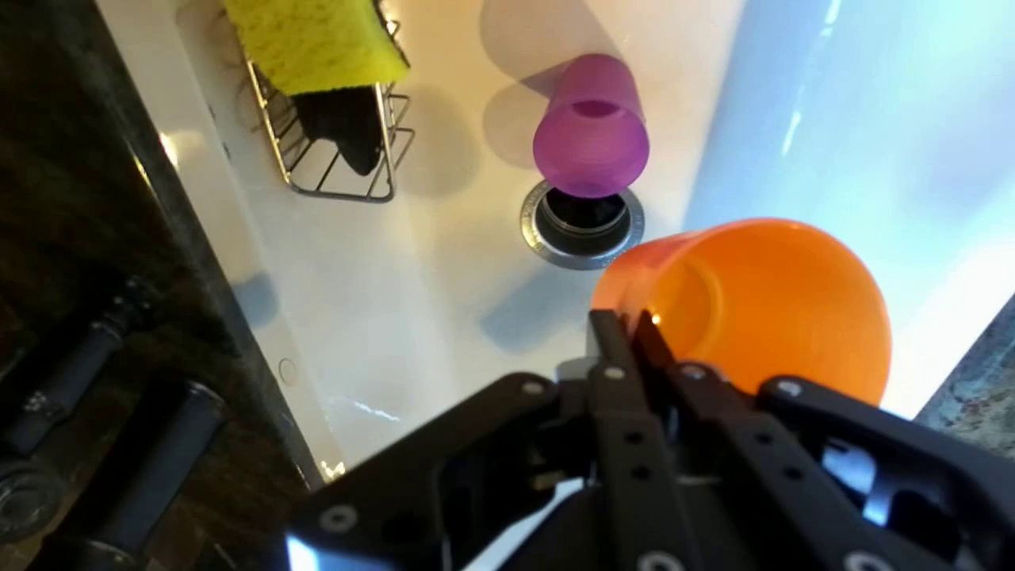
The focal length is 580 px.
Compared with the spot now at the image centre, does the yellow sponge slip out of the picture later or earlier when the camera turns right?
earlier
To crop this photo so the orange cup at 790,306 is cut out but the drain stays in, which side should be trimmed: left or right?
right
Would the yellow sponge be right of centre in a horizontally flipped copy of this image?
yes
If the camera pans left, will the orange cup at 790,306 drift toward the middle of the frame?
no
